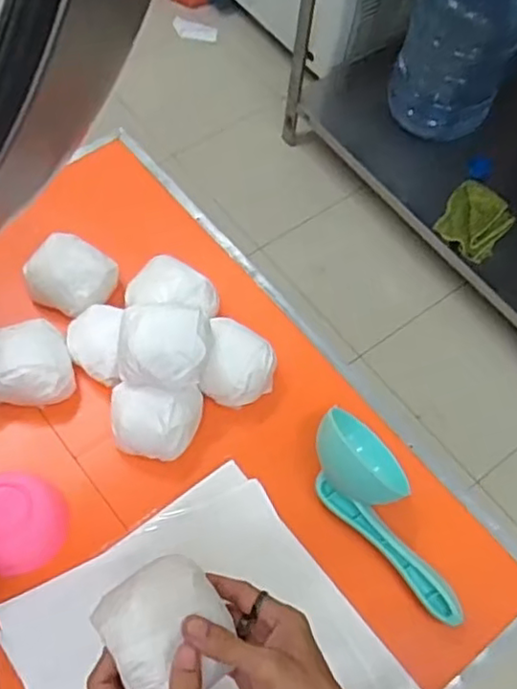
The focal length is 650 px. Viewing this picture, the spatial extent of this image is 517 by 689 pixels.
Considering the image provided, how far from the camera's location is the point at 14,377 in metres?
0.587

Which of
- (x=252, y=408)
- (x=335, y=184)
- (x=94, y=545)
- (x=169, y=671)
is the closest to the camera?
(x=169, y=671)

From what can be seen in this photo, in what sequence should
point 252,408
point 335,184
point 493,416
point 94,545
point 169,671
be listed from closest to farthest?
point 169,671 → point 94,545 → point 252,408 → point 493,416 → point 335,184

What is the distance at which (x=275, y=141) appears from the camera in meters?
1.898

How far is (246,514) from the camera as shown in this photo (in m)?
0.576

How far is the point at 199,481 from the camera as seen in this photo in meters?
0.604

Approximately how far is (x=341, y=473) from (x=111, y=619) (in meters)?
0.248

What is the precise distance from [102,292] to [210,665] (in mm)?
388

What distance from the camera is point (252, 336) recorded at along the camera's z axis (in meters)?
0.620

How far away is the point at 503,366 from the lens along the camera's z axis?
1.562 m

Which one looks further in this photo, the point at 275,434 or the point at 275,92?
the point at 275,92

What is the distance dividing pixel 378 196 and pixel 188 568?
1485mm

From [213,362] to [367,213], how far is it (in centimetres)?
129.6

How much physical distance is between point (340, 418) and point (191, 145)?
4.980 feet

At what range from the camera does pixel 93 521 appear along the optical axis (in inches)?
22.74

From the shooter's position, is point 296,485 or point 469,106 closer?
point 296,485

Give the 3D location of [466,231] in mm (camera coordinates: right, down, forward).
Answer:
(478, -258, 1539)

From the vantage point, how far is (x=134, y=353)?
57.3cm

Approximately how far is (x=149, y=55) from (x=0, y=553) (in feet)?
5.670

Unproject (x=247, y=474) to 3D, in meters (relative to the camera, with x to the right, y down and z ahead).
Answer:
(-0.011, 0.124, 0.612)

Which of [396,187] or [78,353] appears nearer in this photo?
[78,353]

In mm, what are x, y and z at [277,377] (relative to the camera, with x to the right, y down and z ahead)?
(18, 34, 650)

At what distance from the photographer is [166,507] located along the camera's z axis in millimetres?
581
